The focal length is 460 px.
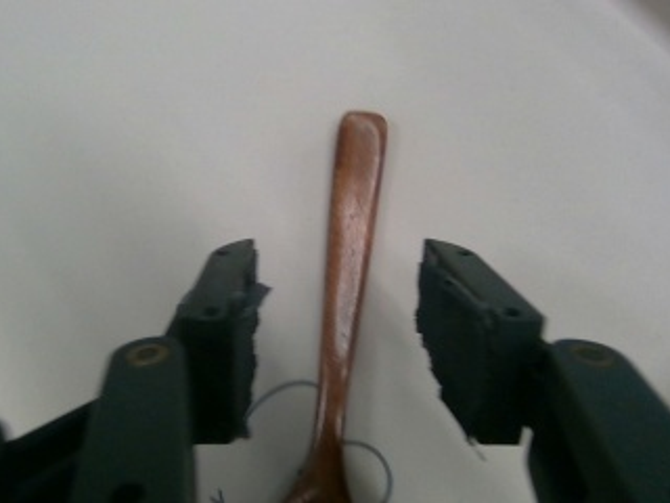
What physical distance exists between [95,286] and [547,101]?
0.544 ft

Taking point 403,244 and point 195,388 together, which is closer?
point 195,388

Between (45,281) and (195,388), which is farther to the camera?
(45,281)

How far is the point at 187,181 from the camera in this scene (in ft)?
0.521

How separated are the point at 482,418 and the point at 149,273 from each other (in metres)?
0.119

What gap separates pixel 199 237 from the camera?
0.155 m

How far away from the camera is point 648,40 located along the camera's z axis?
0.507 feet

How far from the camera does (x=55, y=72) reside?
0.561ft

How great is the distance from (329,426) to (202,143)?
4.16 inches

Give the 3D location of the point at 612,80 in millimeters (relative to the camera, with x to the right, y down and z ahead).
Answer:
(89, -55, 153)

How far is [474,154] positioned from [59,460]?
13.9cm

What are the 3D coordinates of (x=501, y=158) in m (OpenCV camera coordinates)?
(0.054, -0.030, 0.152)

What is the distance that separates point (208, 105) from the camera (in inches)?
6.43

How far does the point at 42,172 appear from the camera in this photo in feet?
0.538

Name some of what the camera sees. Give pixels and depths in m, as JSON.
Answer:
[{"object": "tray", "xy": [68, 126], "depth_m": 0.166}]

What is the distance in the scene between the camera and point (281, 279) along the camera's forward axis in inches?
5.91

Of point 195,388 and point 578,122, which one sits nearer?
point 195,388

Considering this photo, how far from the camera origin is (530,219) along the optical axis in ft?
0.487
